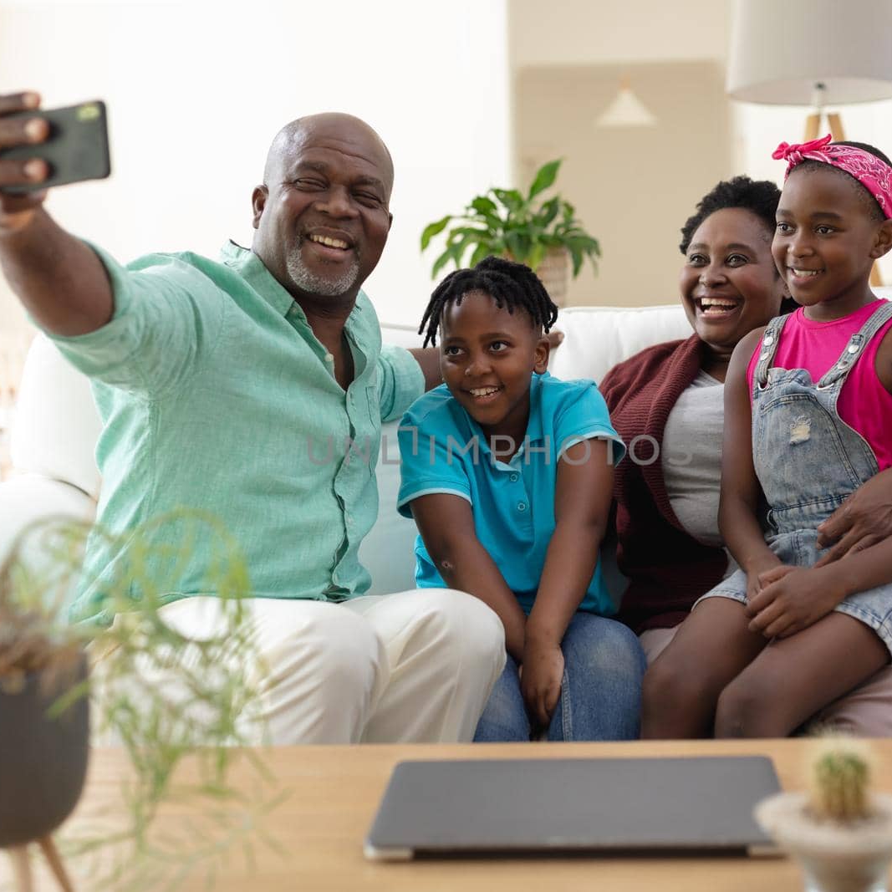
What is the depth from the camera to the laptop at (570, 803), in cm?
85.9
